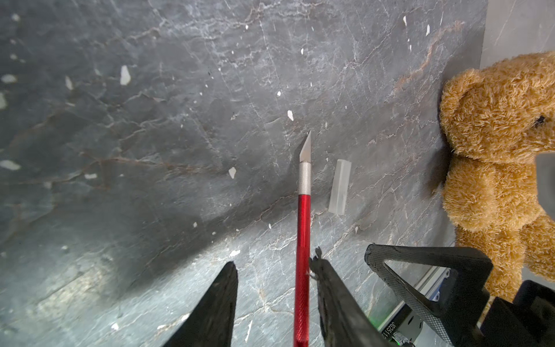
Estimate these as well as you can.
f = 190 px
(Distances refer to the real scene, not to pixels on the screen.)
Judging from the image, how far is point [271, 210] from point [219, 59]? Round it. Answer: about 3 in
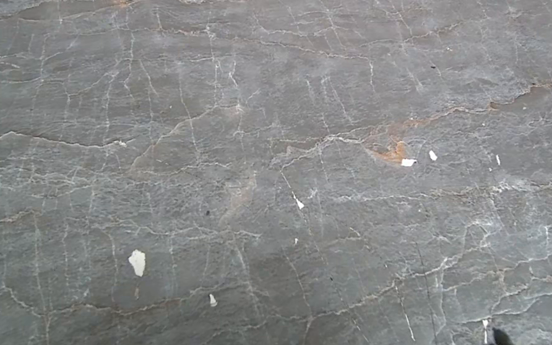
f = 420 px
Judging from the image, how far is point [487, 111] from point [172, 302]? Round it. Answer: about 7 in
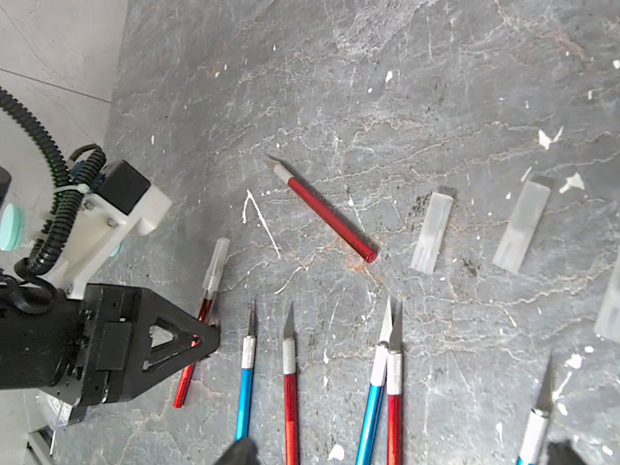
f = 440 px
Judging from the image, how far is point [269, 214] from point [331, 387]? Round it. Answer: about 5 in
